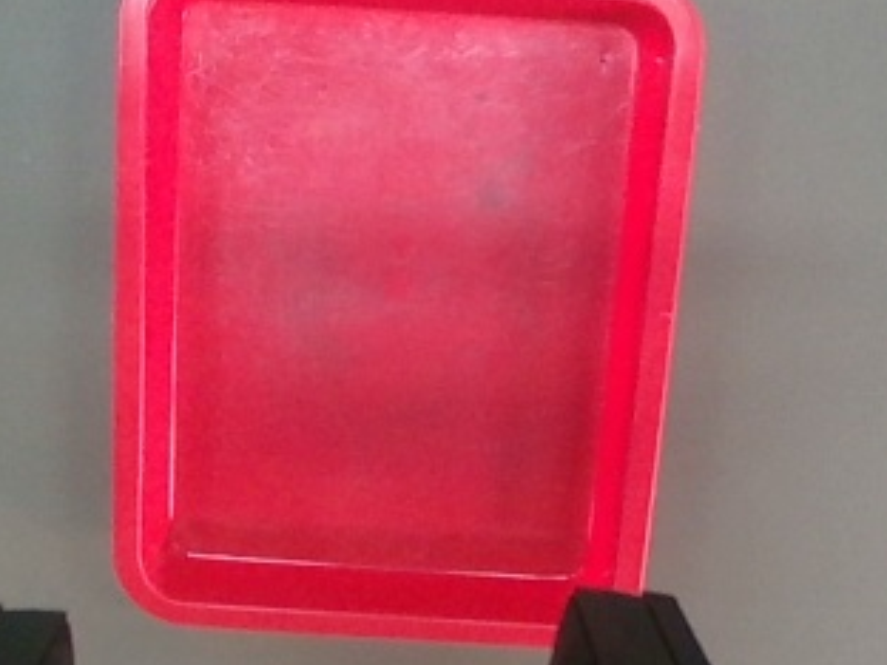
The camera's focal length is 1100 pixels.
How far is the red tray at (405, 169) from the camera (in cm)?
52.0
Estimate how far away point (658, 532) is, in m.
0.571
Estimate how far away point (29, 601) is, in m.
0.584
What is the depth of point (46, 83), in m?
0.532
